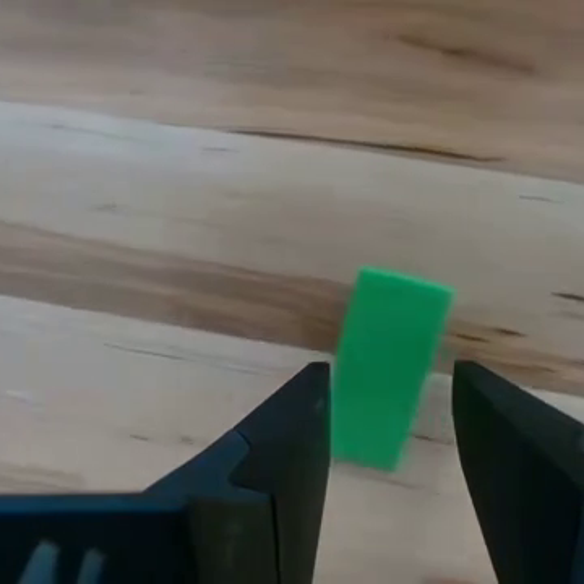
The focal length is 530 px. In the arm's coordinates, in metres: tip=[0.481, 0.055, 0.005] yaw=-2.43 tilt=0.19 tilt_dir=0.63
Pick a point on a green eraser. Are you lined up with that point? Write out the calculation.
Green eraser: pixel (396, 313)
Going straight down, the gripper lands at: (401, 373)
Gap right in the picture ≈ -0.002 m
Gap up in the picture ≈ 0.013 m
Picture right, in the arm's axes = (cos(yaw), sin(yaw)) = (cos(-2.43), sin(-2.43)) = (-0.757, -0.653)
Picture up, in the arm's axes = (-sin(yaw), cos(yaw)) = (0.653, -0.757)
Move = gap right · picture right + gap up · picture up = -0.002 · (-0.757, -0.653) + 0.013 · (0.653, -0.757) = (0.010, -0.009) m
New position = tip + move = (0.481, 0.055) + (0.010, -0.009) = (0.491, 0.046) m
Length of the move = √(0.010² + (-0.009)²) = 0.013 m
Lined up (within 0.02 m)? 0.013 < 0.02, so yes
